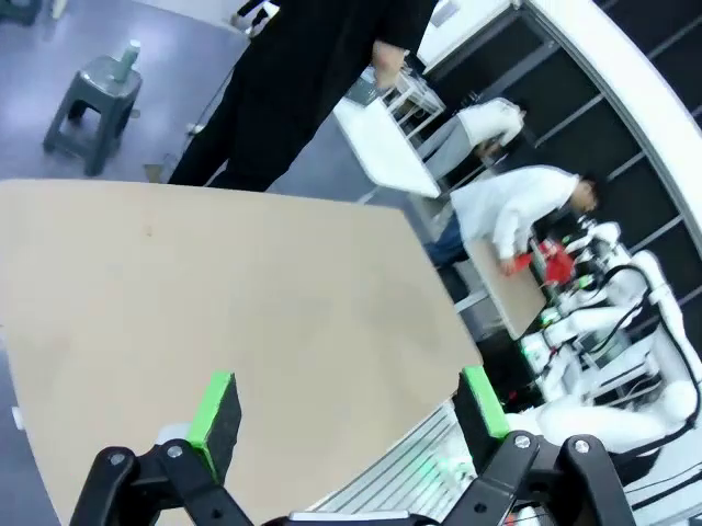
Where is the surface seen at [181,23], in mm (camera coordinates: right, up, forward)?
(-1379, 2011, 2612)

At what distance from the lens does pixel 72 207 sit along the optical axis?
19.35 inches

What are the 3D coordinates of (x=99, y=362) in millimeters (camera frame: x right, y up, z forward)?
(-314, -116, 421)

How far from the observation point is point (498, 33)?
12.907 feet

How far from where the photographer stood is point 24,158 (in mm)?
1238

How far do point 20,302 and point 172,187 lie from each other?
14.12 inches

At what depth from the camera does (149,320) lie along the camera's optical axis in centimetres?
50.5

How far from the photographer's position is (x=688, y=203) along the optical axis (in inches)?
114.48

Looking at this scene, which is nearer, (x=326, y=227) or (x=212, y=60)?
(x=326, y=227)

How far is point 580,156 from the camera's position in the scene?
11.927 feet

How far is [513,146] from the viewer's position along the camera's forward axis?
406.2cm

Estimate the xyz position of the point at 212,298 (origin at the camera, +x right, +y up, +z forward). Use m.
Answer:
(-0.220, -0.046, 0.609)

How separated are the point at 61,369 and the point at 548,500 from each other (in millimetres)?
496

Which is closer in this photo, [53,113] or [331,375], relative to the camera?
[331,375]

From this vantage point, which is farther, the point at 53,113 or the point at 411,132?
the point at 411,132

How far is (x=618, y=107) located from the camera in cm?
327.1

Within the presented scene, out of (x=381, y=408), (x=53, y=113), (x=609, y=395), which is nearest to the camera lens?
(x=381, y=408)

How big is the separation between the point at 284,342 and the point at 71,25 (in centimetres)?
257.7

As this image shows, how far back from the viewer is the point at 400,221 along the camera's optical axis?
4.286ft

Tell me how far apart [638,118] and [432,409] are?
13.155ft

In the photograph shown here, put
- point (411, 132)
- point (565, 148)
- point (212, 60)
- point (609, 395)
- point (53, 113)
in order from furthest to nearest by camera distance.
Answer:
point (411, 132)
point (565, 148)
point (609, 395)
point (212, 60)
point (53, 113)

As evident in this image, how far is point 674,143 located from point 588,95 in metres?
1.076

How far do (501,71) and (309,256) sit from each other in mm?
4301
